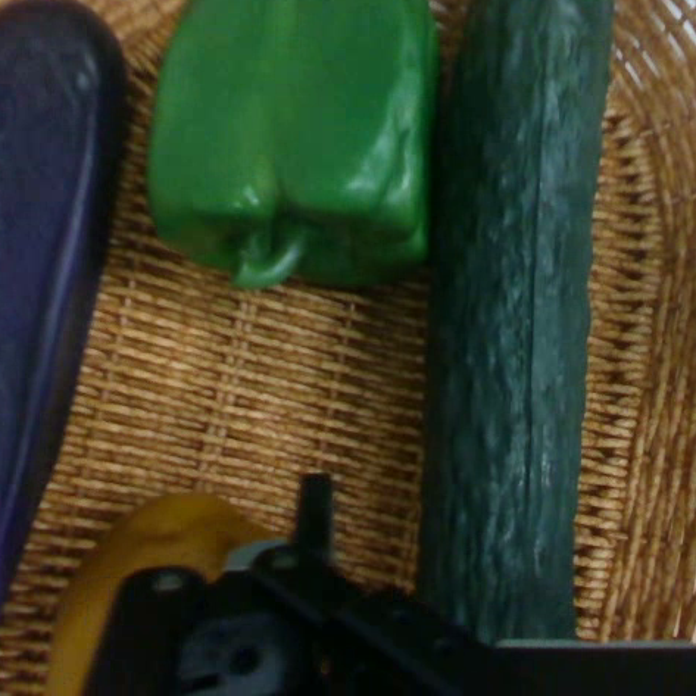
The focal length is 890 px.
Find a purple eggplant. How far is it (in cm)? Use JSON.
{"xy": [9, 328], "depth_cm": 21.5}
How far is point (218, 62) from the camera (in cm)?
19.5
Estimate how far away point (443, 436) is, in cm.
20.4
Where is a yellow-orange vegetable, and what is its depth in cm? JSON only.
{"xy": [140, 556], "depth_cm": 19.6}
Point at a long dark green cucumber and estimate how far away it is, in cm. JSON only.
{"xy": [518, 283], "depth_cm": 20.3}
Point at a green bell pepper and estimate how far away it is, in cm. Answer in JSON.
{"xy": [290, 131], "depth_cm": 19.1}
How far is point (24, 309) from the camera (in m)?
0.216
